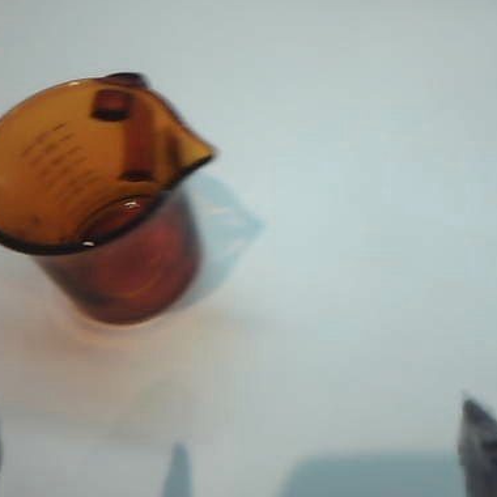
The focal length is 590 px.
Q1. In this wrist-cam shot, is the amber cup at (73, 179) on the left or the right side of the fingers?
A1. left

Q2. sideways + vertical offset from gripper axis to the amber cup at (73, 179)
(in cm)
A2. left 6.2 centimeters / down 2.0 centimeters

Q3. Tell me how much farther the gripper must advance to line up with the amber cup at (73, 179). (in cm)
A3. approx. 10.4 centimeters

